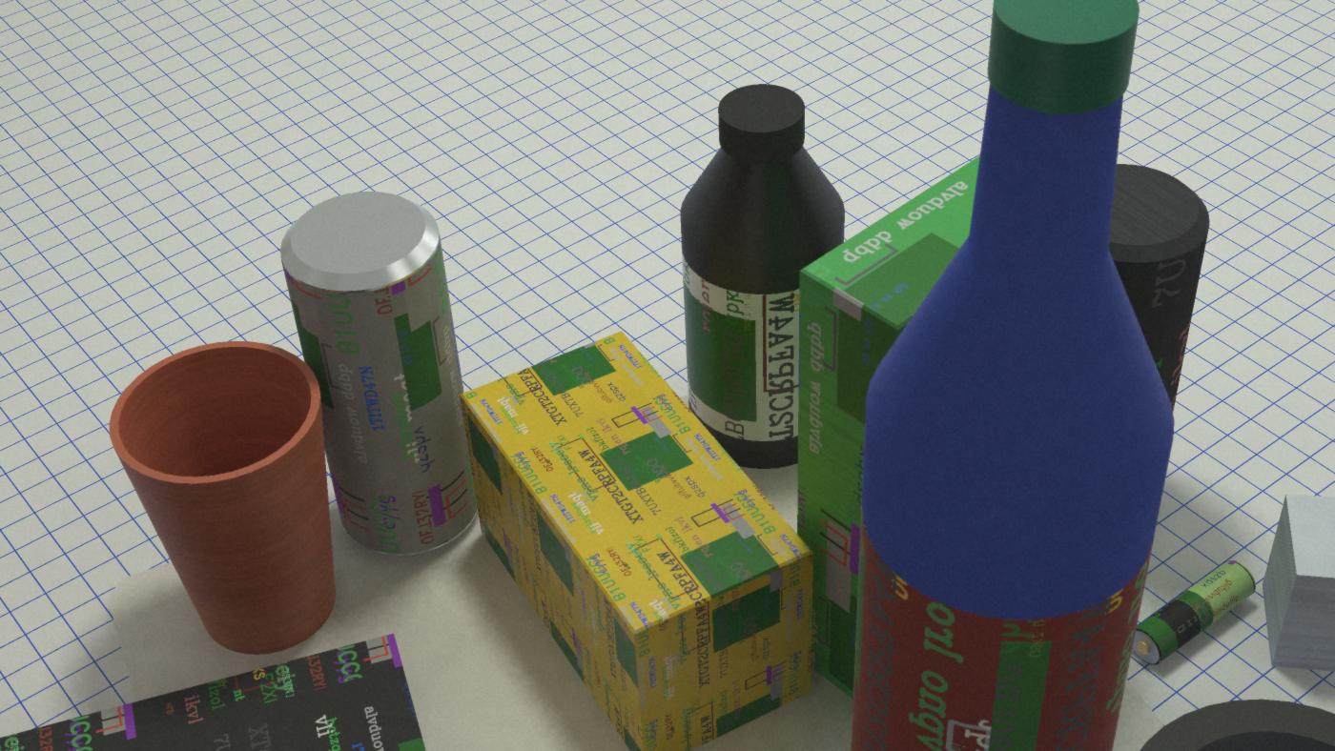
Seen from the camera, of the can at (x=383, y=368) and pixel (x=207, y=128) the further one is pixel (x=207, y=128).
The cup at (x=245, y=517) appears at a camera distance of 59.9 cm.
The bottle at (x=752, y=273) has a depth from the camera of 64.9 cm.
